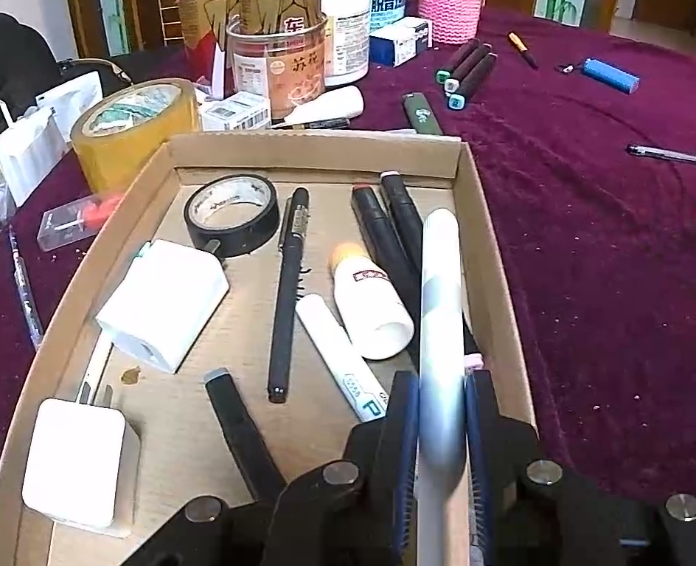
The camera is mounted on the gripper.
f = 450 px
Q1. Compute the depth of the cardboard tray @ <488, 240> in camera coordinates. Report lengths in cm. Just the number.
A1. 20.8

Q2. Please verify whether the lens is less than 8.1 centimetres from the white marker @ <440, 328>. Write 1 for yes and 0 for no.
A2. 0

Q3. Find the distance between the surface at <396, 68> and the camera. Report lengths in cm. Just the number.
A3. 44.3

Q4. Let me know whether the surface at <233, 539> is farther from the camera than 20 centimetres. Write 1 for yes and 0 for no.
A4. 0

Q5. depth of the surface at <391, 68>
Report lengths in cm. Just the number.
A5. 44.3

